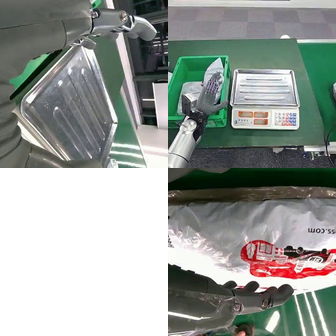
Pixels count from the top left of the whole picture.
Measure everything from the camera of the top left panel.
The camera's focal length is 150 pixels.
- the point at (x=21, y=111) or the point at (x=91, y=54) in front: the point at (x=21, y=111)
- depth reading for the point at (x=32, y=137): 20.9 cm
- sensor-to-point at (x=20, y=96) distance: 19.8 cm
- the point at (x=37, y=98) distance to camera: 21.5 cm
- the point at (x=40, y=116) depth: 21.7 cm
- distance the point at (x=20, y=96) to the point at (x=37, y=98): 2.4 cm
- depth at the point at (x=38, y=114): 21.4 cm
